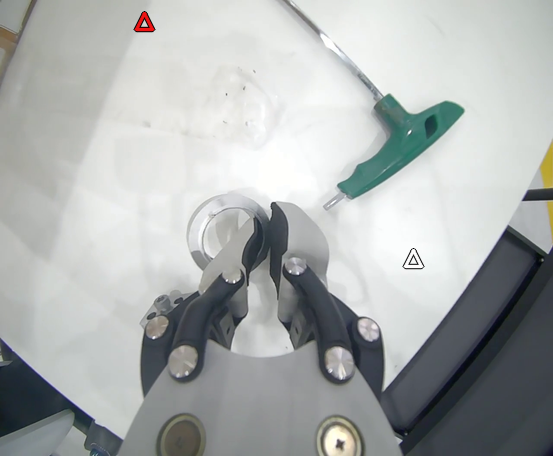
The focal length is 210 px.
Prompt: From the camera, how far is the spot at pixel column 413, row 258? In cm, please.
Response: 12.6cm

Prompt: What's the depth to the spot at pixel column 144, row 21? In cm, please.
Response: 13.5cm

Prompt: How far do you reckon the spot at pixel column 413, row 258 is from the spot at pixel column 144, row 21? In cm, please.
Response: 24.6cm

